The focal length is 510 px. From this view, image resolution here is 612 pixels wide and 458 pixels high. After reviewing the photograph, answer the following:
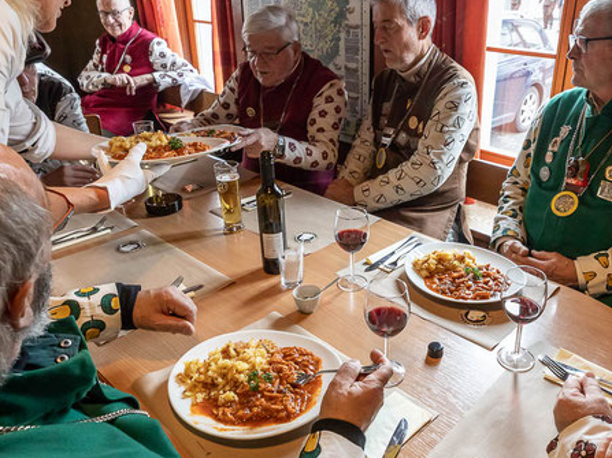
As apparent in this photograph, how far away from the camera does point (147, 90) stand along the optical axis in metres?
4.33

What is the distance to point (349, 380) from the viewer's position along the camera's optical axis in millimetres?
1013

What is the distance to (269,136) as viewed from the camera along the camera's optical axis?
247 centimetres

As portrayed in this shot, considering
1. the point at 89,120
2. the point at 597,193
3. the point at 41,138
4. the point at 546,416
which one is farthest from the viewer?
the point at 89,120

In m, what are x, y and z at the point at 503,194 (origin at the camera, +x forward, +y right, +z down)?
(2.07, 0.86, -0.15)

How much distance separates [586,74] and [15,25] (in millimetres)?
1766

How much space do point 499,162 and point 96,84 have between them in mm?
3188

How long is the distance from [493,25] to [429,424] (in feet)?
8.44

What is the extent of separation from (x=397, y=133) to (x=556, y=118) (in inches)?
29.6

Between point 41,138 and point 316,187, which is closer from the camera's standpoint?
point 41,138

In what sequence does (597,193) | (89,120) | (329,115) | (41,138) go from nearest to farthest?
(597,193) → (41,138) → (329,115) → (89,120)

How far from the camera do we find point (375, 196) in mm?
2247

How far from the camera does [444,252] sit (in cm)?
151

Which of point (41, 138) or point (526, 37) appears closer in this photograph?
point (41, 138)

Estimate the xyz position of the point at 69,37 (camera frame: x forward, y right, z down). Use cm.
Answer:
(609, -249, -212)

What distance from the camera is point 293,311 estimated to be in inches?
55.0

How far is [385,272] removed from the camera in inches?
59.5

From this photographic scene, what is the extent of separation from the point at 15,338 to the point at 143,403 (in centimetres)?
46

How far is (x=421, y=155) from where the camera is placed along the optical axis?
2.23 m

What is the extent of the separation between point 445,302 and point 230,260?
707 millimetres

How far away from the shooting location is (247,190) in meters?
2.26

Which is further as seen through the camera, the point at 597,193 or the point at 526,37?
the point at 526,37

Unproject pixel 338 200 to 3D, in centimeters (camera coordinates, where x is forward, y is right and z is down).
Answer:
(241, 18, -14)
